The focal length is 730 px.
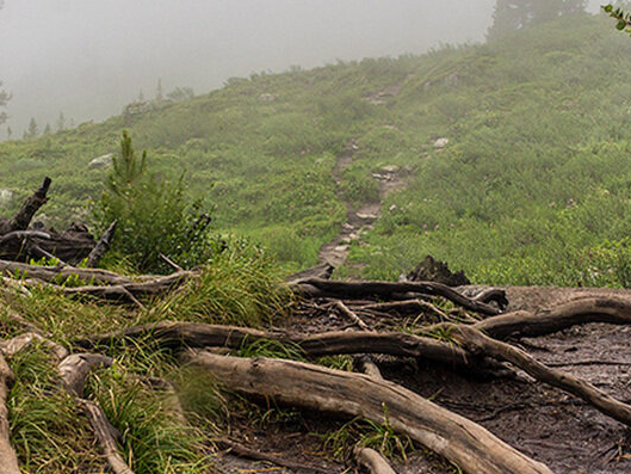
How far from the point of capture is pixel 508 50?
52.0 meters

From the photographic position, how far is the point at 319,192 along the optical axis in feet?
90.9

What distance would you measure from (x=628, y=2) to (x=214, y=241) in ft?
222

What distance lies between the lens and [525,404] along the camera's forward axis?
5.10 meters

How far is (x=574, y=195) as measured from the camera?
23.8m

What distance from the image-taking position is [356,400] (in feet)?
14.2

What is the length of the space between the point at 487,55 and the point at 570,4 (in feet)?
75.4

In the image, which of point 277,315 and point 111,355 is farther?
point 277,315

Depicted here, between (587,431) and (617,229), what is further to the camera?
(617,229)

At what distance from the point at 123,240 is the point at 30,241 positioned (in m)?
0.99

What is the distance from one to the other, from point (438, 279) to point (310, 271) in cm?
131

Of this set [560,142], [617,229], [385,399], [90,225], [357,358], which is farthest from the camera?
[560,142]

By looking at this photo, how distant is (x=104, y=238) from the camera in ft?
22.5

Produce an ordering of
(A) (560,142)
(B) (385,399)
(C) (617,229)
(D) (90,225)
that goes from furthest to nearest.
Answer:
(A) (560,142) > (C) (617,229) > (D) (90,225) > (B) (385,399)

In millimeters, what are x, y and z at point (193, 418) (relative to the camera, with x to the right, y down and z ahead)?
(-722, 1059, 4228)

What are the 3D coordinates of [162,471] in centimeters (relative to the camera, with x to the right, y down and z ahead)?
(-68, 102, 316)

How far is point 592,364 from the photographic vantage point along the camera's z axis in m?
5.97

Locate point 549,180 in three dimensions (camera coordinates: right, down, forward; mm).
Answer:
(7760, -1915, 25720)

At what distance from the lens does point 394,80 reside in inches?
1963

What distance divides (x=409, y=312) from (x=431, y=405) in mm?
1900

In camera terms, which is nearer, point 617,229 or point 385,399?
point 385,399

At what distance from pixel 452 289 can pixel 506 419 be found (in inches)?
62.0

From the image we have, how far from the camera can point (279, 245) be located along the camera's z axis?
2005cm
